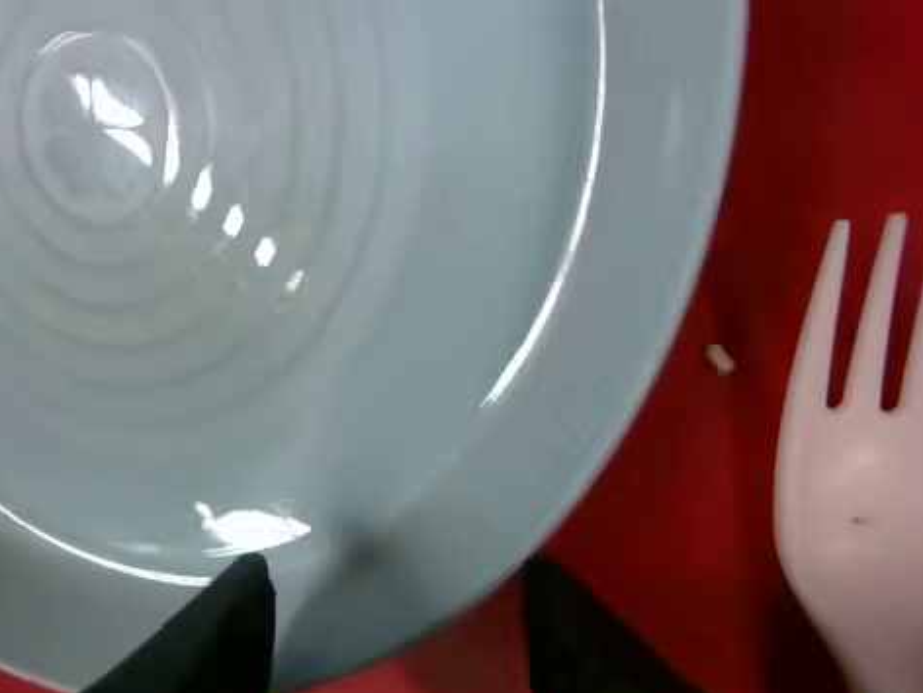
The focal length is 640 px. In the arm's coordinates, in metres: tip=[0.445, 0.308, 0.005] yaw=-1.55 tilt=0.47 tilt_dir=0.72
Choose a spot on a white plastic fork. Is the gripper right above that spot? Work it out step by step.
White plastic fork: pixel (900, 488)
Spot straight below the gripper: (397, 583)
Error right in the image ~ 0.062 m
Error up in the image ~ 0.020 m
Image right, in the arm's axes = (cos(yaw), sin(yaw)) = (cos(-1.55), sin(-1.55)) = (0.021, -1.000)
Image up, in the arm's axes = (-sin(yaw), cos(yaw)) = (1.000, 0.021)
Move = error right * image right + error up * image up = 0.062 * (0.021, -1.000) + 0.020 * (1.000, 0.021) = (0.021, -0.062) m
Goal = tip + move = (0.445, 0.308) + (0.021, -0.062) = (0.466, 0.246) m
Length of the move = sqrt(0.021**2 + (-0.062)**2) = 0.065 m
Lined up (within 0.02 m)? 0.065 >= 0.02, so no
